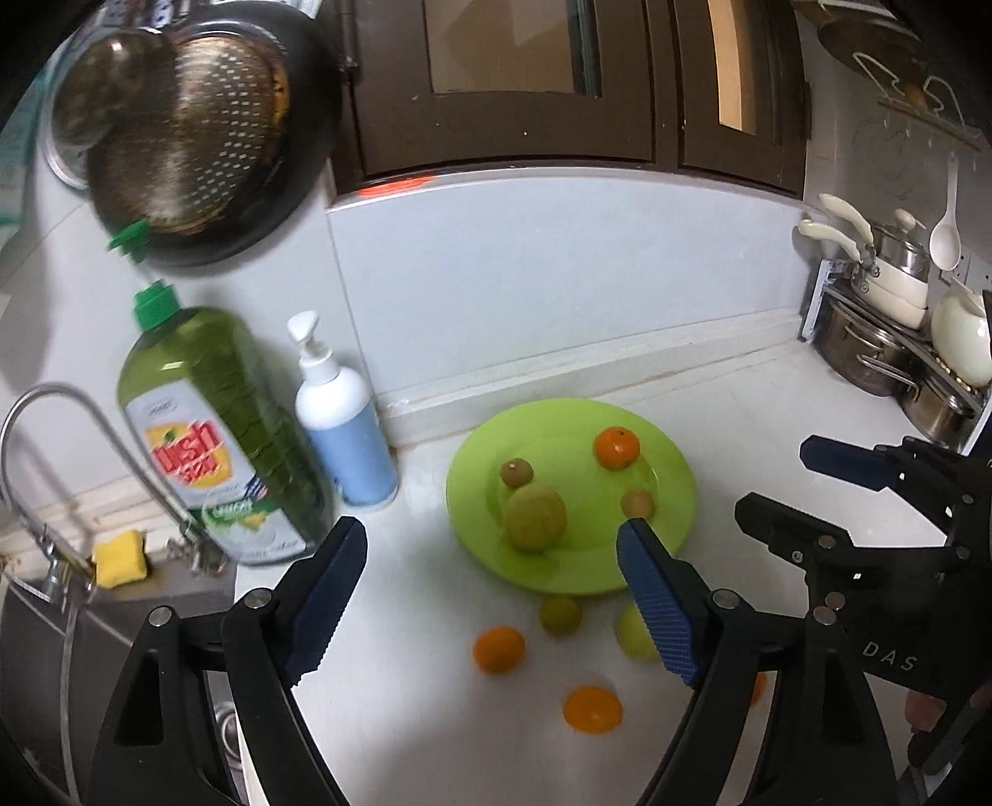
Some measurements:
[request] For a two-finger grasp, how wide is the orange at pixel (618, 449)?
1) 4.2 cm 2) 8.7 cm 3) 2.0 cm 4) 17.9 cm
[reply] 1)
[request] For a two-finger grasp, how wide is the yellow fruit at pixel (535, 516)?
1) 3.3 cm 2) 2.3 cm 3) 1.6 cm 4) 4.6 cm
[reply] 4)
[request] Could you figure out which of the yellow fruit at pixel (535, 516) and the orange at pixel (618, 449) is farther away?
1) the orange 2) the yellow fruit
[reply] 1)
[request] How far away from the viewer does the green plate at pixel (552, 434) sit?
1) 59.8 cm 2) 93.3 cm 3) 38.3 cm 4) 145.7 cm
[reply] 3)
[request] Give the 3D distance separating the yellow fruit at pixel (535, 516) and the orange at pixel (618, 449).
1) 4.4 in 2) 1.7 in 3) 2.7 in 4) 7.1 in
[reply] 1)
